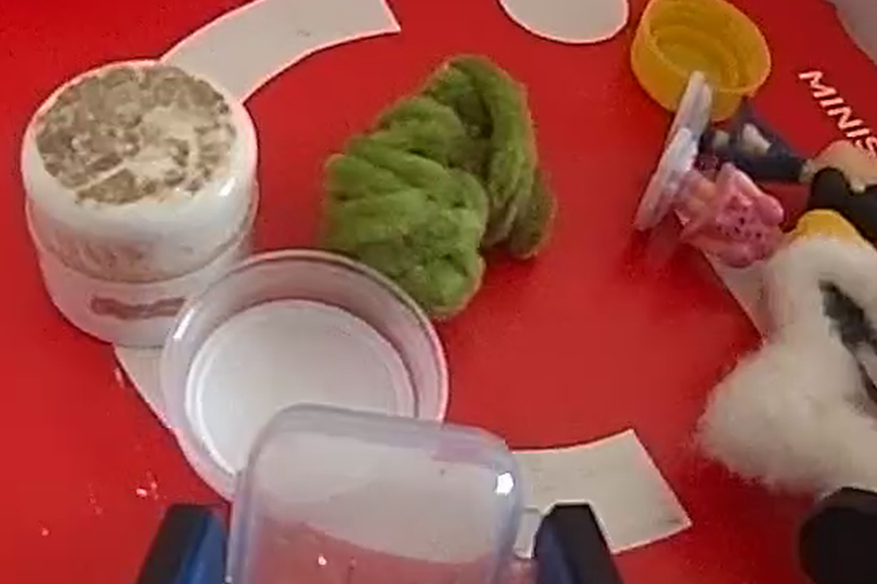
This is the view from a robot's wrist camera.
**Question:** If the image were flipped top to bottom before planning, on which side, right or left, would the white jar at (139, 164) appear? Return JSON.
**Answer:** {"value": "left"}

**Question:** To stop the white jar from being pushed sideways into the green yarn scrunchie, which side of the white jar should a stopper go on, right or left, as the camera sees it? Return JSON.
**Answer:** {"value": "right"}

